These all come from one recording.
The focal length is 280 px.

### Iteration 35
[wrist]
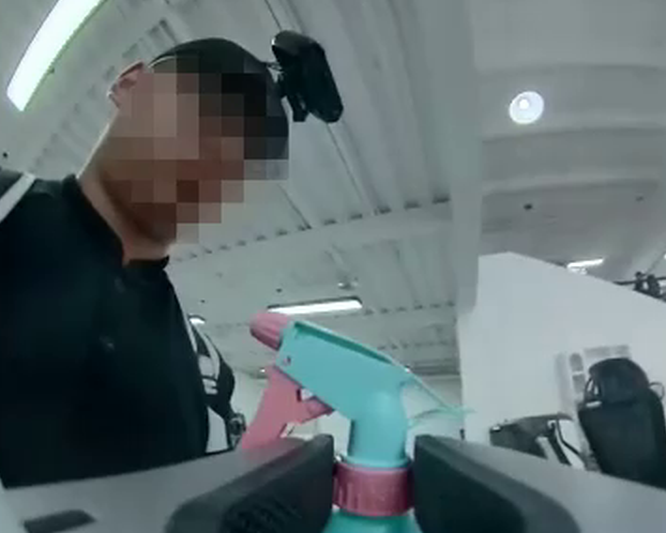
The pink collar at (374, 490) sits 7.6 cm from the camera.
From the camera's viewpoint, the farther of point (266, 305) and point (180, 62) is point (266, 305).
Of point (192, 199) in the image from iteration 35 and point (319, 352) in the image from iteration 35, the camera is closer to point (319, 352) in the image from iteration 35.

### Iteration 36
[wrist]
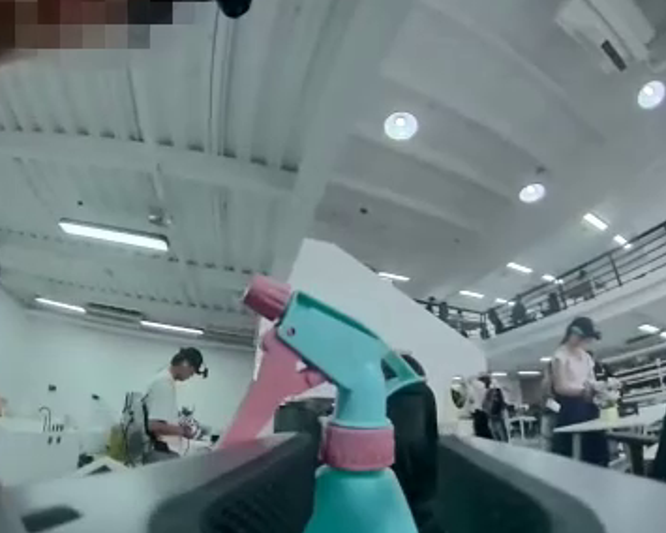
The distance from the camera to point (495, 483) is 5.9 cm.
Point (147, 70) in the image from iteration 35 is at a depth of 22.5 cm.
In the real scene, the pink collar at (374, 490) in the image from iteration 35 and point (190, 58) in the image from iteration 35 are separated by 34.8 cm, point to point.
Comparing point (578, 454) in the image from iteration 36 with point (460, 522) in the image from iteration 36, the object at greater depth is point (578, 454) in the image from iteration 36.
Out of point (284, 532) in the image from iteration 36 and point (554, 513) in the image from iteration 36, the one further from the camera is point (284, 532) in the image from iteration 36.
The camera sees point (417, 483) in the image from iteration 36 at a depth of 94.6 cm.
